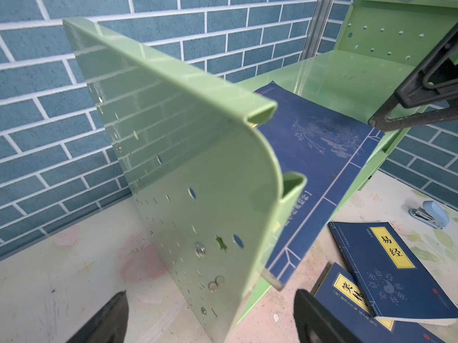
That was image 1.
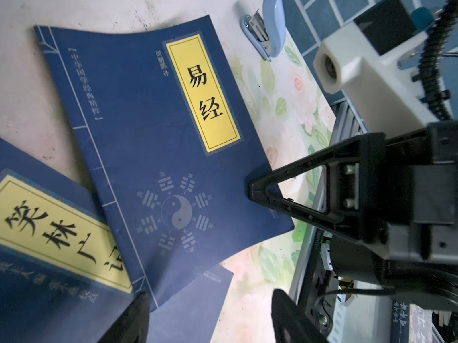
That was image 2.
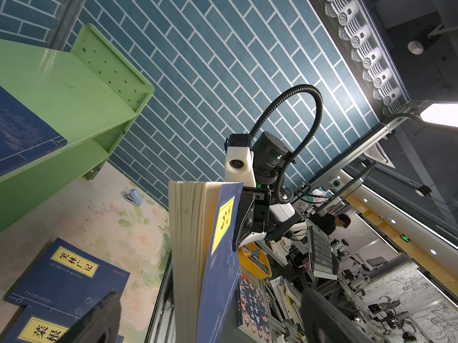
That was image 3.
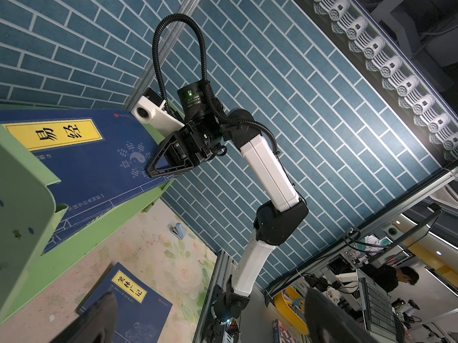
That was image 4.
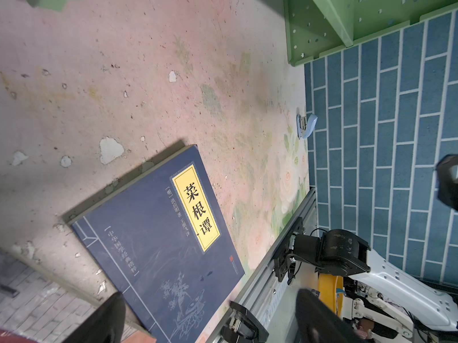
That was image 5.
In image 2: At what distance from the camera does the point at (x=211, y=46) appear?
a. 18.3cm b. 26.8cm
a
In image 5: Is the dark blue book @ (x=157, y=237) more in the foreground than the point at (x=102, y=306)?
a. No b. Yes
a
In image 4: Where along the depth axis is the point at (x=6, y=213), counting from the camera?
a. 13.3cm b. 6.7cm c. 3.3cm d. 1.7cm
a
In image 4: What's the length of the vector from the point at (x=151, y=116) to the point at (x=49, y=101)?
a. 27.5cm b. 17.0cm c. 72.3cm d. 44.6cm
d
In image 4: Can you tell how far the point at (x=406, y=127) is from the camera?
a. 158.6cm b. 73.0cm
b
